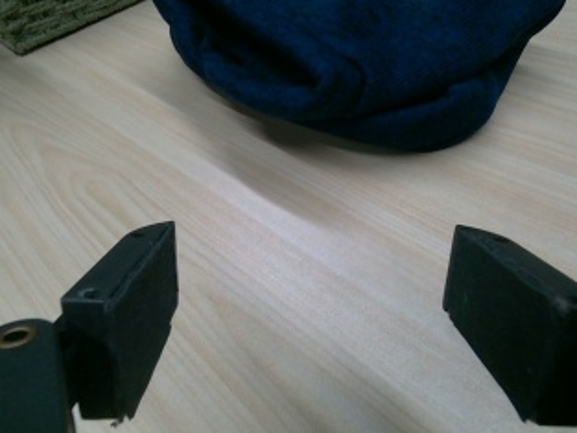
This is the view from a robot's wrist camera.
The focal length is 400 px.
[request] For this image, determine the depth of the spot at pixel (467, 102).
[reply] Around 0.183 m.
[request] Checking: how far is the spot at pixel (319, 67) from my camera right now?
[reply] Around 0.160 m.
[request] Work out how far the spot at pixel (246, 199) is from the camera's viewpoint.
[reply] Around 0.190 m.
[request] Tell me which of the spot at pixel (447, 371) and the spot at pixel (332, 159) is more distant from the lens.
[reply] The spot at pixel (332, 159).
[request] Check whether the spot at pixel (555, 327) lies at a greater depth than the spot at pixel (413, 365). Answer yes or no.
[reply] No.
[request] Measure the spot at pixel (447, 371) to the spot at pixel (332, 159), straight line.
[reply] Around 0.109 m.
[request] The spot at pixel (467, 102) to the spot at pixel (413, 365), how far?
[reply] Around 0.119 m.
